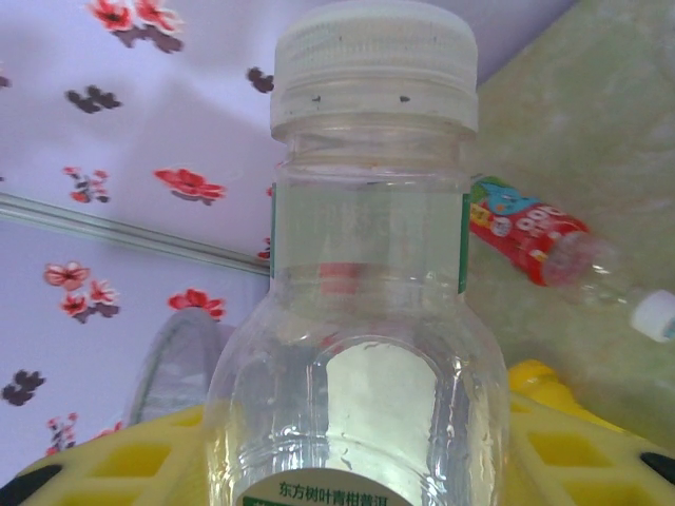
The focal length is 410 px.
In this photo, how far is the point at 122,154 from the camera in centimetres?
63.6

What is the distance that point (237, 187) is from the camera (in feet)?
2.334

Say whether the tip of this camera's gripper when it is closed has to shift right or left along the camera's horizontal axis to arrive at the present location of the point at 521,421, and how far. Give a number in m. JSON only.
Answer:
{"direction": "right", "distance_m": 0.031}

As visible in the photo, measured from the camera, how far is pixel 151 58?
19.22 inches

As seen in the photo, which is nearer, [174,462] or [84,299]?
[174,462]

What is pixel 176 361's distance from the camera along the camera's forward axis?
12.89 inches

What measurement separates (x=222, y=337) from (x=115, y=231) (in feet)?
2.272

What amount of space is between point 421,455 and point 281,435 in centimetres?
2.3

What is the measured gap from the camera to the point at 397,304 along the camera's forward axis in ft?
0.246

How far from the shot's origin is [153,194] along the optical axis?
2.390ft

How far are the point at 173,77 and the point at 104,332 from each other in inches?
19.14

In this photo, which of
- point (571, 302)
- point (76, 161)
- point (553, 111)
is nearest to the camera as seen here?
point (571, 302)

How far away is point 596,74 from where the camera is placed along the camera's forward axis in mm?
370

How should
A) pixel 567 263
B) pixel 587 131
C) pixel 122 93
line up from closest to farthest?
pixel 567 263, pixel 587 131, pixel 122 93

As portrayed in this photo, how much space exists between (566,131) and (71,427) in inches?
32.19

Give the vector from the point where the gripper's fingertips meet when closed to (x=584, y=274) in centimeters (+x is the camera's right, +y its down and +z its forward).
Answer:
(17.9, -2.1, 20.9)

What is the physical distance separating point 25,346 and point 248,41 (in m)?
0.611

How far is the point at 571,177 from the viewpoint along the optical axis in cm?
36.7

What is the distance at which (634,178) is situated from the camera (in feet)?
1.053

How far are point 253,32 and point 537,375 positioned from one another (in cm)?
45.0

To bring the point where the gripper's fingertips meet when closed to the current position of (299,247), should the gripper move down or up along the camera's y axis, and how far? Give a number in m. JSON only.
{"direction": "up", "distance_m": 0.038}

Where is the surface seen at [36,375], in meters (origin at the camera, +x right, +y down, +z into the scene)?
(-0.499, 0.201, 0.667)

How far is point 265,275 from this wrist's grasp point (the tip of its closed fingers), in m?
0.889

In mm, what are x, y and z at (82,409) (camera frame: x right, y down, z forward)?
(-433, 262, 683)

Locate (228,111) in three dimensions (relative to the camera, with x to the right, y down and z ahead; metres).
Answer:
(-0.154, -0.196, 0.562)

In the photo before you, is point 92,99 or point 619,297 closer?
point 619,297
